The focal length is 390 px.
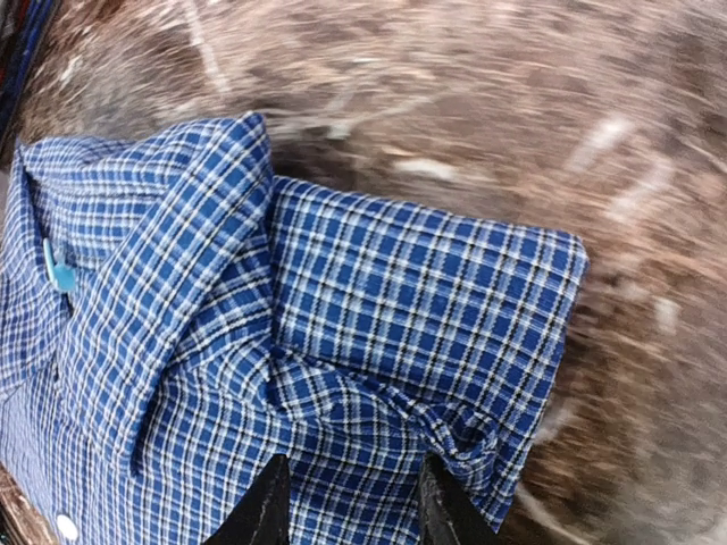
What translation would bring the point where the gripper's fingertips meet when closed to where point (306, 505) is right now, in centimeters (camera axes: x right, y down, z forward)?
(-1.4, 1.4, 0.3)

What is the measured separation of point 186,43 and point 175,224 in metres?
0.11

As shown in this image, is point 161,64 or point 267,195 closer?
point 267,195

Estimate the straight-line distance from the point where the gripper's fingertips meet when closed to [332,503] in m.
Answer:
0.01

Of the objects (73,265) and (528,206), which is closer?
(528,206)

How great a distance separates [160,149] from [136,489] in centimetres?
11.8

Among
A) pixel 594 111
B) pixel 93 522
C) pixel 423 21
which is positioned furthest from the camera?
pixel 93 522

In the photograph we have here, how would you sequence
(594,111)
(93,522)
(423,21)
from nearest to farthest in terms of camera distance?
(594,111)
(423,21)
(93,522)

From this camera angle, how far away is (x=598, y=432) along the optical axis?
0.265 feet

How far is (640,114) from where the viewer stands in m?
0.08

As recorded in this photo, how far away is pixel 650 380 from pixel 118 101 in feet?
0.82

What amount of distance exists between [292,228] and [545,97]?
0.08 m

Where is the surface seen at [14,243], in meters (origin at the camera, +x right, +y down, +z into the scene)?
(-0.167, -0.015, 0.140)

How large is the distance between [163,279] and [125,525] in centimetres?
10.7

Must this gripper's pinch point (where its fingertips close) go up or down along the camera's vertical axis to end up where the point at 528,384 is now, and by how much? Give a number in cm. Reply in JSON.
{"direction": "up", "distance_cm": 2.6}

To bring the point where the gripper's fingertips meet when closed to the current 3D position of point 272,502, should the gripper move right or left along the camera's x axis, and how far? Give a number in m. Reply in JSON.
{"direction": "left", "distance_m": 0.018}

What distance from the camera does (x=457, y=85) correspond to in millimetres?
100

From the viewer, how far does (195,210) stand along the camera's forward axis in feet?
0.31

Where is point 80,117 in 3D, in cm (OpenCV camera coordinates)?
(-16.9, -9.6, 18.6)

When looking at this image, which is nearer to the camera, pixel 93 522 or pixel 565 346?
pixel 565 346

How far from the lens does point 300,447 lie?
98 mm

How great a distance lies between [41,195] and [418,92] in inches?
6.79

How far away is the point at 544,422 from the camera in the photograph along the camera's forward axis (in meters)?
0.09

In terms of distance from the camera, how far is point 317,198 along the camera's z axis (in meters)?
0.10

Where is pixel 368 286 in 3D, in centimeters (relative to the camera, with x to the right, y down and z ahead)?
(0.4, 0.3, 9.6)

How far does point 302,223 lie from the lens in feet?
0.33

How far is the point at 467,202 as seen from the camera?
98 millimetres
